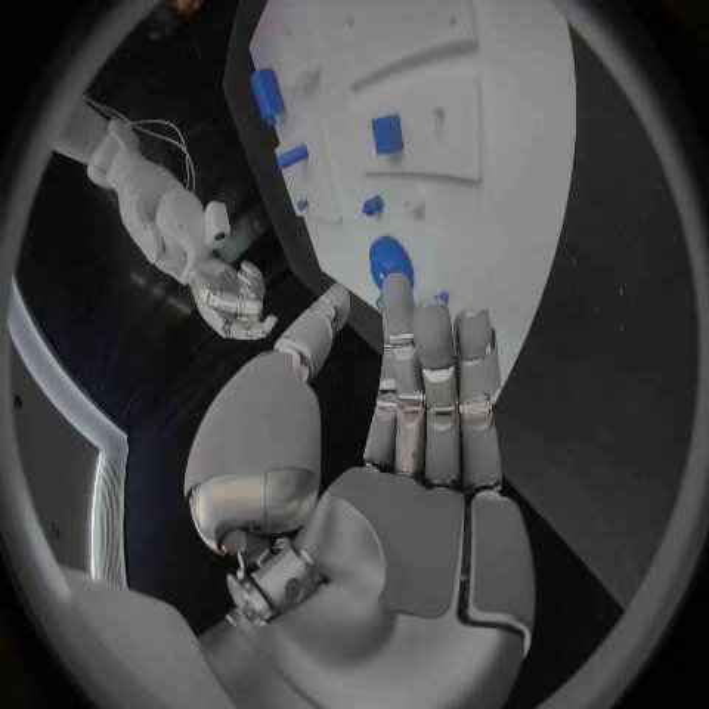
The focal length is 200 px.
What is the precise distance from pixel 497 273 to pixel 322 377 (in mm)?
751

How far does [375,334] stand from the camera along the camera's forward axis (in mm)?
382

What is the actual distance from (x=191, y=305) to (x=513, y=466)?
1.650 meters

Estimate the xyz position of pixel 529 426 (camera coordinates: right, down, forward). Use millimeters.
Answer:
(185, 60, 163)

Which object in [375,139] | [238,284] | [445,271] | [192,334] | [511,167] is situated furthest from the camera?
[192,334]

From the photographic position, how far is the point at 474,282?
0.477 feet

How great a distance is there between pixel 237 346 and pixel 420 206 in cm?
127.0

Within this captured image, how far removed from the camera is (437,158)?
10.0 cm

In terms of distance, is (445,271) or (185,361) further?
(185,361)

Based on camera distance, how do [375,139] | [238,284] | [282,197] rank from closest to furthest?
[375,139]
[238,284]
[282,197]

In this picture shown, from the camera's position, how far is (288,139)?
8.43 inches

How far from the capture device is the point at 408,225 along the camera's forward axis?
0.551 ft

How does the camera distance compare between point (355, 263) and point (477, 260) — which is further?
point (355, 263)

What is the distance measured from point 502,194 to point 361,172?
0.445 ft

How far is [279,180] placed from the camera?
361 mm

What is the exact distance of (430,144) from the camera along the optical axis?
97mm

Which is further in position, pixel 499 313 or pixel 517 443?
pixel 517 443

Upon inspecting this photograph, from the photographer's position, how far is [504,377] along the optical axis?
16.7 centimetres

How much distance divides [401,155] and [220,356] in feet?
4.485

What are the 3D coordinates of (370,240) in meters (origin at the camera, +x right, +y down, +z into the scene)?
(0.015, -0.114, 0.228)

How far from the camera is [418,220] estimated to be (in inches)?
6.12

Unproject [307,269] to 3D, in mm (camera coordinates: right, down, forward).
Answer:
(-141, -197, 538)

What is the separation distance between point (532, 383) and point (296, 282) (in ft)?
4.372
